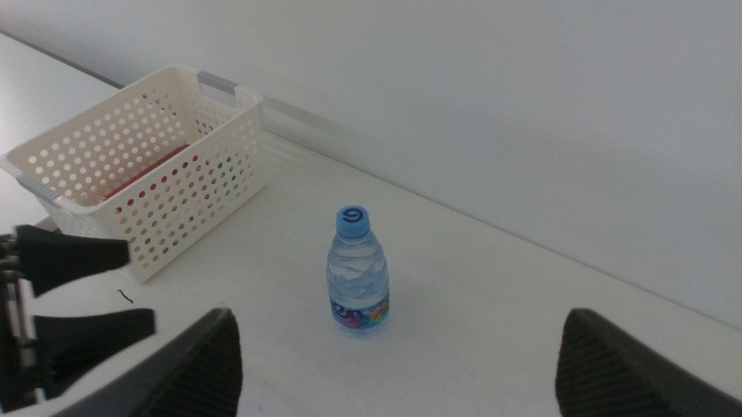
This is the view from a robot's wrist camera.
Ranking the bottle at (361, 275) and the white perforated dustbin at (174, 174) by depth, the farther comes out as the white perforated dustbin.
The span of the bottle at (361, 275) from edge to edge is 5.9 cm.
